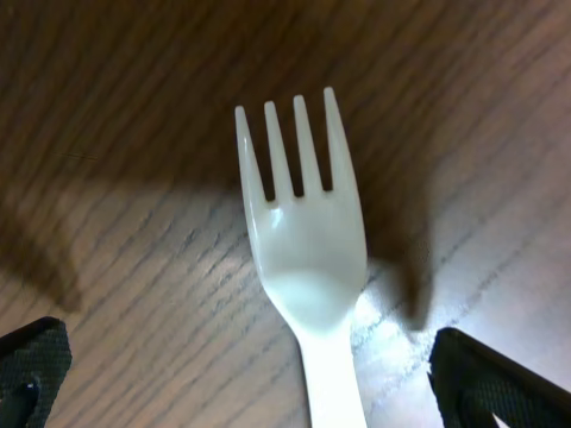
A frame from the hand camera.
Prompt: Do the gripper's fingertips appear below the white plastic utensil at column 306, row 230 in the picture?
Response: yes

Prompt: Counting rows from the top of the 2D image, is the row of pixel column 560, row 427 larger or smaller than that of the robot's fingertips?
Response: larger

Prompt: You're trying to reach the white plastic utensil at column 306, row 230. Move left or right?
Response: right

